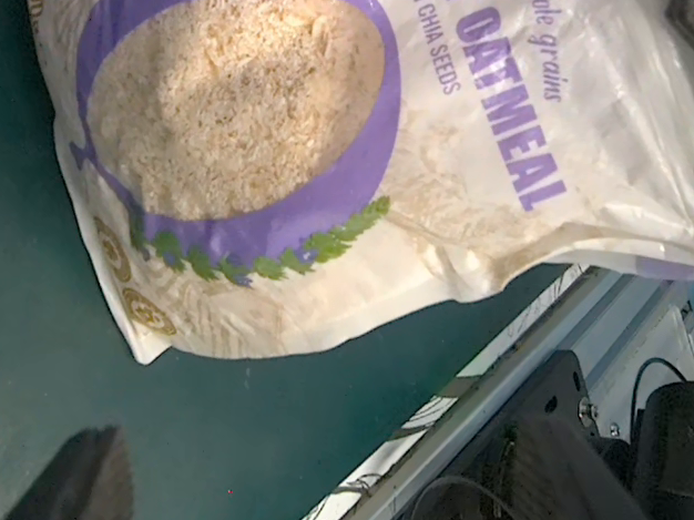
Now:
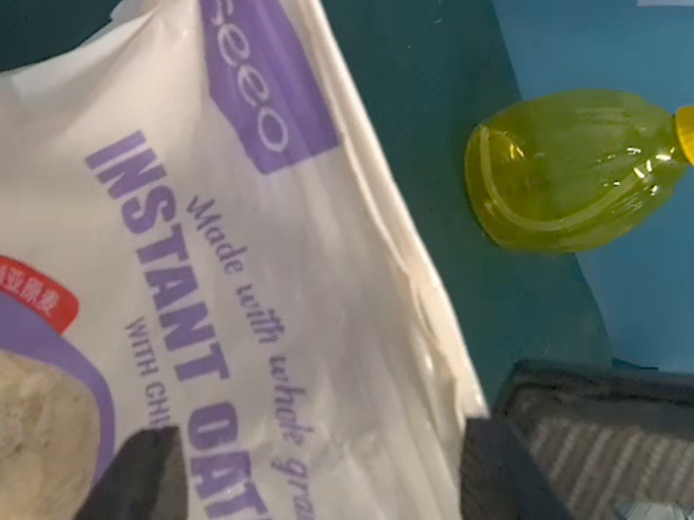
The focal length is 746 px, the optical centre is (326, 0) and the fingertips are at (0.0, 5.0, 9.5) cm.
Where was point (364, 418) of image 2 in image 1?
out of view
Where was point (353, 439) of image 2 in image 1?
[593, 12]
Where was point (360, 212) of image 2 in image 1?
out of view
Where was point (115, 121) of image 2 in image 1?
out of view
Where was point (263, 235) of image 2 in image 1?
out of view
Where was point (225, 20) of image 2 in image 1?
out of view
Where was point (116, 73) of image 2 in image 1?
out of view
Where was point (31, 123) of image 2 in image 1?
out of view
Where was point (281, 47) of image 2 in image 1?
out of view
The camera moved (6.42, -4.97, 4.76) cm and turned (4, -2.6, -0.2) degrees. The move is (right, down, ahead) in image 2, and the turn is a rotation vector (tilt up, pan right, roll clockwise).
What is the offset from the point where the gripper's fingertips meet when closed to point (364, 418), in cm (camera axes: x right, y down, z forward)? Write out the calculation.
Same point in image 1: out of view, so can't triangulate
Estimated depth: about 11.7 cm
Right of the camera: about 0.6 cm
Down from the camera: about 6.1 cm
From the fingertips = (right, down, depth) - fingertips = (0.6, 6.1, 11.7) - (0.0, 5.0, 9.5) = (0.6, 1.1, 2.2) cm
Between the fingers? no
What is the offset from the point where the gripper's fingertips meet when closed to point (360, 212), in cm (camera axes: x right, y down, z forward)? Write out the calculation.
Same point in image 1: out of view, so can't triangulate
Estimated depth: about 11.3 cm
Right of the camera: about 0.5 cm
Down from the camera: about 3.0 cm
From the fingertips = (right, down, depth) - fingertips = (0.5, 3.0, 11.3) - (0.0, 5.0, 9.5) = (0.5, -2.0, 1.8) cm
Between the fingers? no
